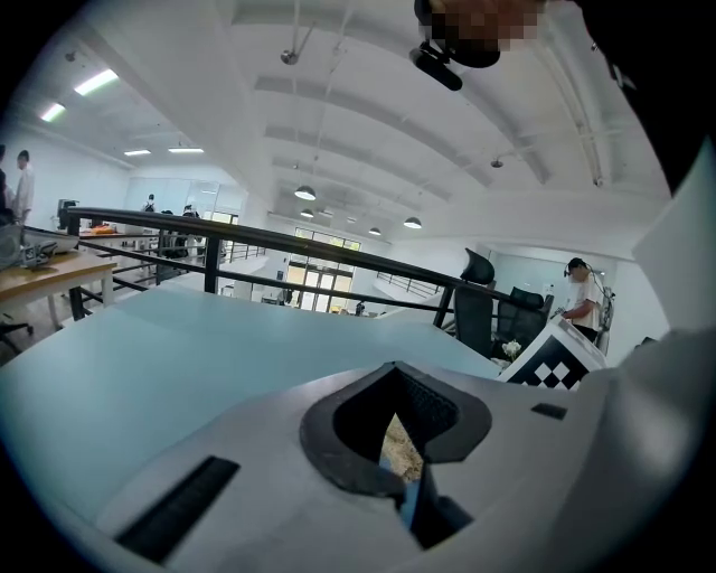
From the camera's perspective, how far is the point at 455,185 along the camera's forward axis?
408.3 cm

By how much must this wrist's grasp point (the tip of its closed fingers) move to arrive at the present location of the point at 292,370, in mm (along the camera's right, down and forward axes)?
(-133, 126, 189)

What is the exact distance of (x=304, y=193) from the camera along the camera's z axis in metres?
3.745

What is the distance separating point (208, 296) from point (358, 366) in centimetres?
56.9

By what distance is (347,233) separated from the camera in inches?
267.98

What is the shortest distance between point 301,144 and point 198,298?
4965mm

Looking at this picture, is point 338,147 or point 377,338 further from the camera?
point 338,147

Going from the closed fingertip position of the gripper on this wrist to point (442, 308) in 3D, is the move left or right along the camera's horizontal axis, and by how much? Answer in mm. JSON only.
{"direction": "right", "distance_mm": 600}

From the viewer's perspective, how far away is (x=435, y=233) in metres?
5.429

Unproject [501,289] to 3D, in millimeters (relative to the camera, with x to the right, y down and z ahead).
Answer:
(4694, 278, 4422)

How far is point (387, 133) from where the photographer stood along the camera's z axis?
9.775ft

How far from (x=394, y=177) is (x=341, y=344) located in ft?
17.684

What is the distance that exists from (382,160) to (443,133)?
1.884 m

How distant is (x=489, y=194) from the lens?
3.764 metres

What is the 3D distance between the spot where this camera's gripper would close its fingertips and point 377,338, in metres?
0.460

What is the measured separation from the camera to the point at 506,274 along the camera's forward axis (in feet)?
14.322

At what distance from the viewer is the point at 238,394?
20.2 centimetres

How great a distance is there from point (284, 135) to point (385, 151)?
2620 millimetres

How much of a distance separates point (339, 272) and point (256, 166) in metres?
4.805

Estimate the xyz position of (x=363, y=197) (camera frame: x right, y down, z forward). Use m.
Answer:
(0.281, -3.223, 6.121)

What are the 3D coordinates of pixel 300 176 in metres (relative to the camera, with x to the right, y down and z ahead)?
(-1.964, -3.715, 5.269)

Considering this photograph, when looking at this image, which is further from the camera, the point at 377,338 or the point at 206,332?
the point at 377,338

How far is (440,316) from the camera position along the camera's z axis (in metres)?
1.101

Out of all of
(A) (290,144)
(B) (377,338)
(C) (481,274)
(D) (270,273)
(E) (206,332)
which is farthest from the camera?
(D) (270,273)

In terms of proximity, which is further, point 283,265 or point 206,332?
point 283,265

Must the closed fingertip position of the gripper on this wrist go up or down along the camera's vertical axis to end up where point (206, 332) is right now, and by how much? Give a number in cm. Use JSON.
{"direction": "down", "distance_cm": 7.0}

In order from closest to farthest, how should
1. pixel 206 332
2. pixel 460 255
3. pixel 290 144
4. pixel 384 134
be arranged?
pixel 206 332 < pixel 384 134 < pixel 290 144 < pixel 460 255
